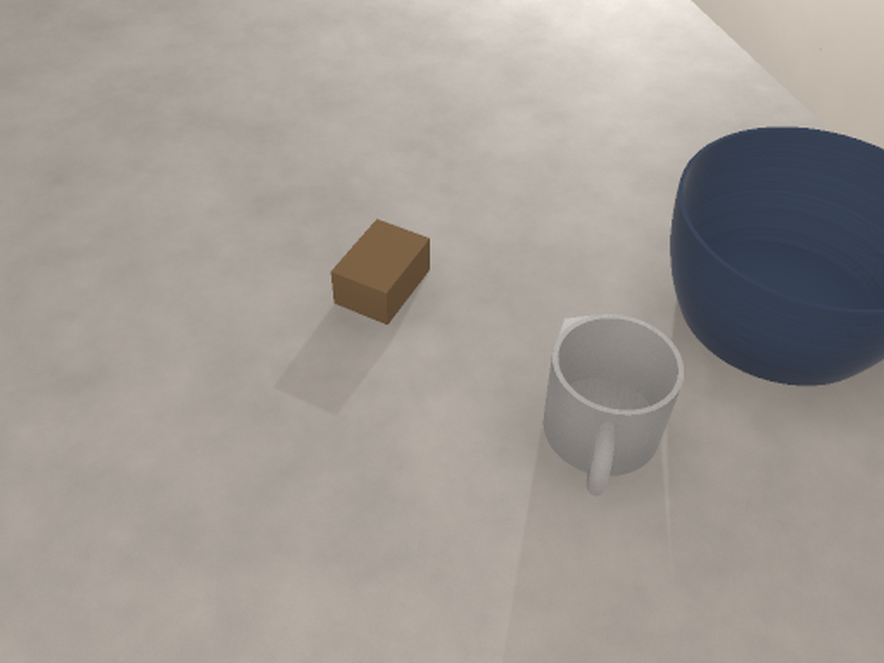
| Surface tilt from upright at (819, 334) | 5° |
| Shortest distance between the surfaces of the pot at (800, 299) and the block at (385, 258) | 156 mm |
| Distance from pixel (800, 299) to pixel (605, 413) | 126 mm |
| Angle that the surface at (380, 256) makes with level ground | 0° |
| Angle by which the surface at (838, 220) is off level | 74° |
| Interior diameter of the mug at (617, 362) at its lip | 65 mm |
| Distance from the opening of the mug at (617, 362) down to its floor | 53 mm |
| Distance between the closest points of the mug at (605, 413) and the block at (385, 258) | 117 mm |
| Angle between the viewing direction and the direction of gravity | 42° |
